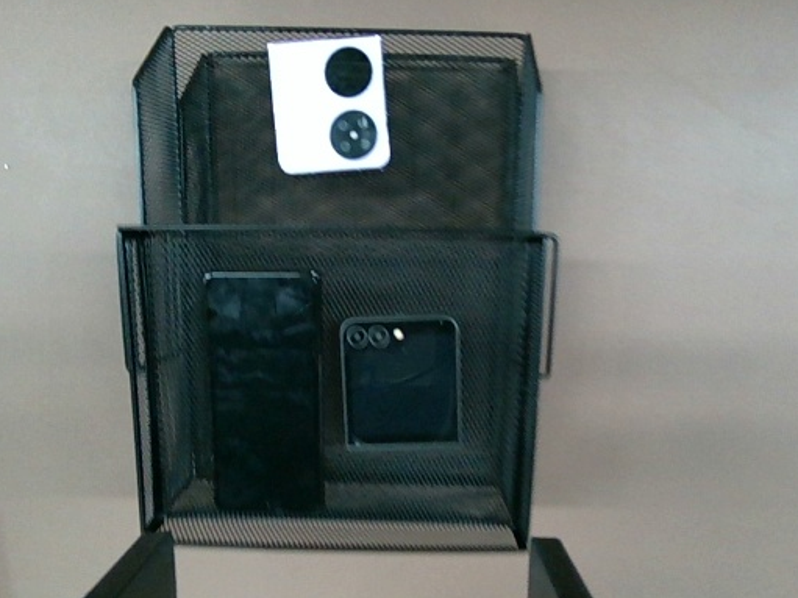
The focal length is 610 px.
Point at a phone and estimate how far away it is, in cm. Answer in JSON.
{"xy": [263, 314], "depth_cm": 36.8}
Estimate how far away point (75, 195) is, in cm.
49.2
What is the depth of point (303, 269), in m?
0.373
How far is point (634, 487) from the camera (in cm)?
53.4
